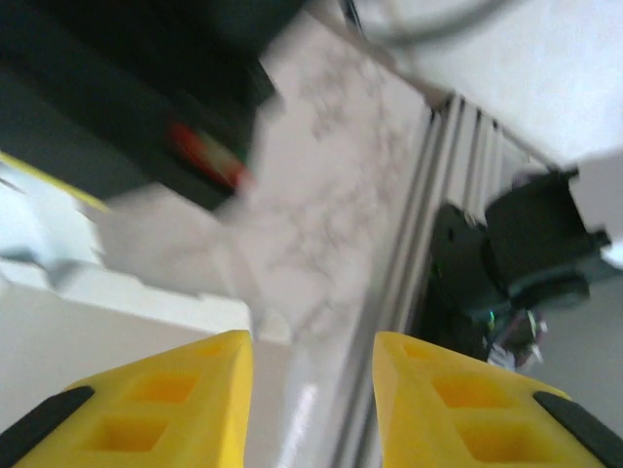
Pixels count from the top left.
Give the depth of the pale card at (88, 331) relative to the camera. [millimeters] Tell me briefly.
Along the camera's viewing axis, the pale card at (88, 331) is 230 millimeters out.

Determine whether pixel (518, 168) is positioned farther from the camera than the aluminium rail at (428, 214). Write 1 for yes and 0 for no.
1

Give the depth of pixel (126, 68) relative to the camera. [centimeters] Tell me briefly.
From where the picture was taken, pixel (126, 68) is about 6.9 centimeters away.

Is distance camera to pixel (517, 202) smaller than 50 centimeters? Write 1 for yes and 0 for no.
1

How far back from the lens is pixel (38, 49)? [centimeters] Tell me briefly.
From the viewpoint of this photo, pixel (38, 49) is 6.3 centimeters away.

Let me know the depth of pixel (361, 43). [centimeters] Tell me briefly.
The estimated depth of pixel (361, 43) from the camera is 51.0 centimeters.

